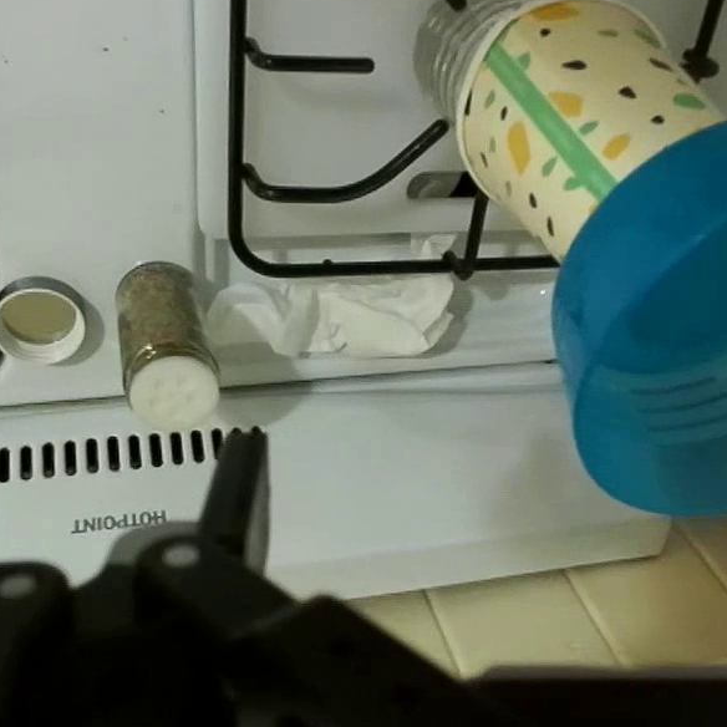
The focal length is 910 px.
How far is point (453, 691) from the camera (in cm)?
8.5
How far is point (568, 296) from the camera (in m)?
0.246
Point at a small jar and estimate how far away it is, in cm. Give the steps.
Pixel: (167, 361)
Opposite edges: (120, 350), (206, 342)
Apparent span = sqrt((206 - 120)^2 + (350 - 342)^2) = 86 px
Actual span: about 3.8 cm
Depth = focal length * actual span / apparent span = 910 * 3.8 / 86 = 40.2 cm
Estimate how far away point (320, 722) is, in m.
0.084
